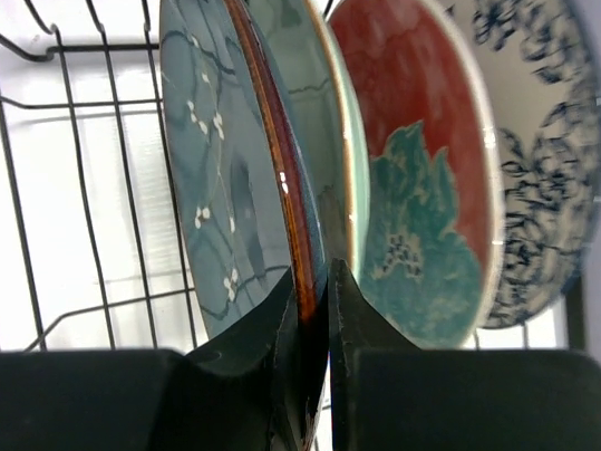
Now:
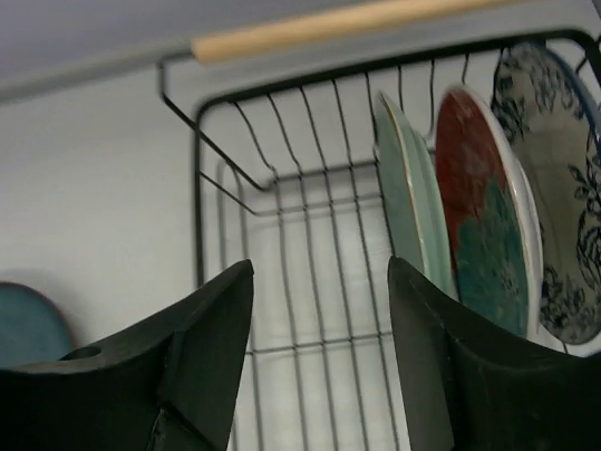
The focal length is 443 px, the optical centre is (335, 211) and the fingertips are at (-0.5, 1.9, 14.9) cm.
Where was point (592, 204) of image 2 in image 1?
[527, 190]
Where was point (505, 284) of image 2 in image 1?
[396, 252]
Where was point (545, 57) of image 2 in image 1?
out of view
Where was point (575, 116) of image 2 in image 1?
[541, 77]
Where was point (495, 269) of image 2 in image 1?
[381, 226]
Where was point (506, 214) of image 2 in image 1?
[425, 179]
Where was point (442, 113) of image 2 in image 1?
[351, 6]
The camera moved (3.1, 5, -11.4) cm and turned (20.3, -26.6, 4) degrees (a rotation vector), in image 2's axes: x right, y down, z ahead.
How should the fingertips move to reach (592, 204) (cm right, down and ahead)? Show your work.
Match in image 1: (527, 190)
Lens distortion: small
Without the rotation = (527, 190) rotated by (-20.3, 26.6, -4) degrees = (892, 351)
Parallax in x = 892 - 592 = 300 px
Pixels from centre = 892 - 335 = 557 px
Depth = (focal length * move right - pixels from centre * move ahead) / parallax = (443 * 3.1 - 557 * (-11.4)) / 300 = (1373.3 - (-6349.8)) / 300 = 7723.1 / 300 = 25.7 cm
Right of the camera ≈ 15.1 cm
Down from the camera ≈ -0.4 cm
Offset = (right, down, depth) - fingertips = (15.1, -0.4, 25.7) - (-0.5, 1.9, 14.9) = (15.6, -2.3, 10.8) cm
Between the fingers? no
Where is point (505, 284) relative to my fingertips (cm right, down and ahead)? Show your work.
Match in image 1: (396, 252)
Lens distortion: small
Without the rotation = (396, 252) rotated by (-20.3, 26.6, -4) degrees = (676, 441)
Parallax in x = 676 - 505 = 171 px
Pixels from centre = 676 - 335 = 341 px
Depth = (focal length * move right - pixels from centre * move ahead) / parallax = (443 * 3.1 - 341 * (-11.4)) / 171 = (1373.3 - (-3887.4)) / 171 = 5260.7 / 171 = 30.8 cm
Right of the camera = (x - centre x) * depth / focal length = (505 - 335) * 30.8 / 443 = 11.8 cm
Down from the camera = (y - centre y) * depth / focal length = (284 - 211) * 30.8 / 443 = 5.1 cm
Offset = (right, down, depth) - fingertips = (11.8, 5.1, 30.8) - (-0.5, 1.9, 14.9) = (12.3, 3.2, 15.9) cm
Between the fingers? no
